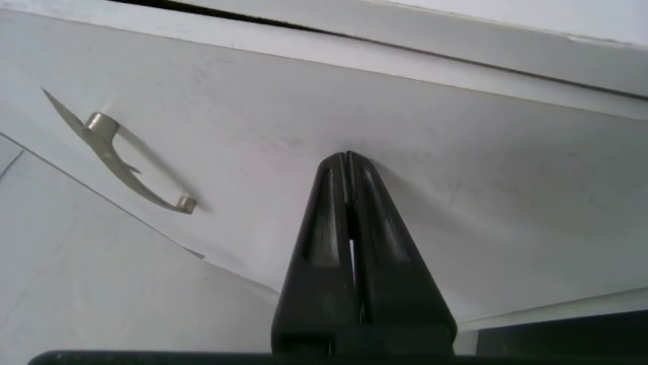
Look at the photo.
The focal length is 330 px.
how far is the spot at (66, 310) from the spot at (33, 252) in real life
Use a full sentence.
The vector from the spot at (33, 252) to the spot at (66, 310) has a length of 19.9 cm.
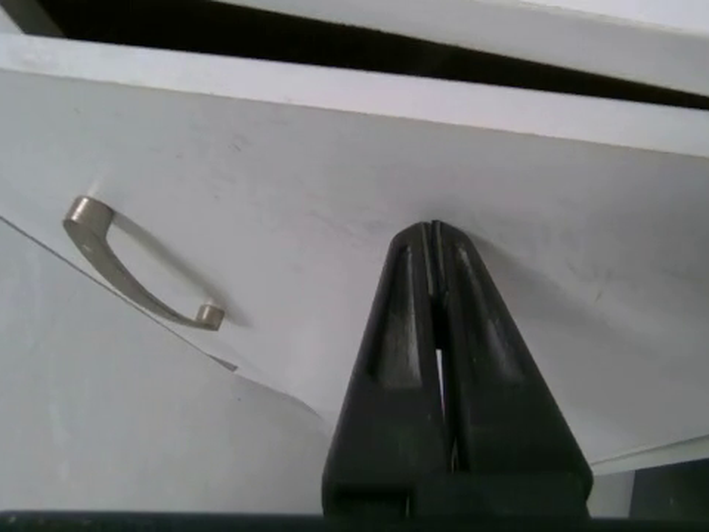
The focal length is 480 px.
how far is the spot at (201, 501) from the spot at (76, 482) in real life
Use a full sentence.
The vector from the spot at (76, 482) to the spot at (201, 501) has a length of 22.7 cm.
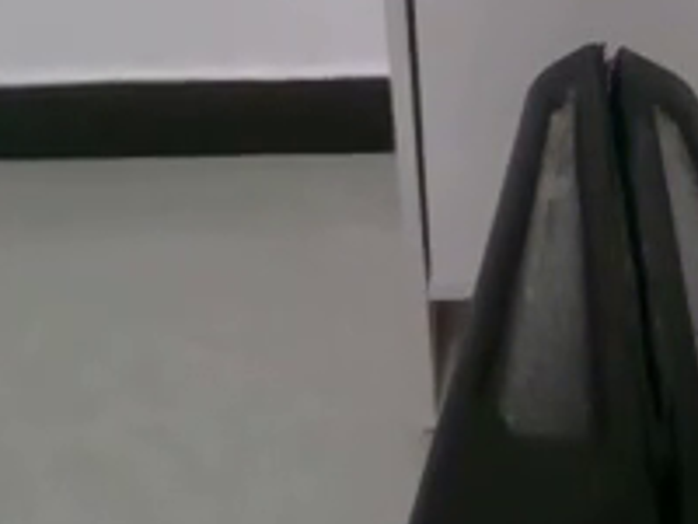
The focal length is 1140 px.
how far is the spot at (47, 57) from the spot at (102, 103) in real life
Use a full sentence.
The vector from the spot at (102, 103) to the spot at (47, 57) has a length of 4.8 cm.
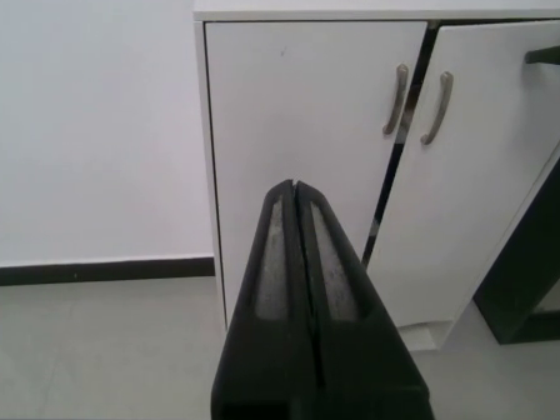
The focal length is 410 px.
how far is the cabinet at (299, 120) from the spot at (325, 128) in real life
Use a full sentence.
The vector from the spot at (325, 128) to the cabinet at (299, 120) has a length of 3.5 cm.
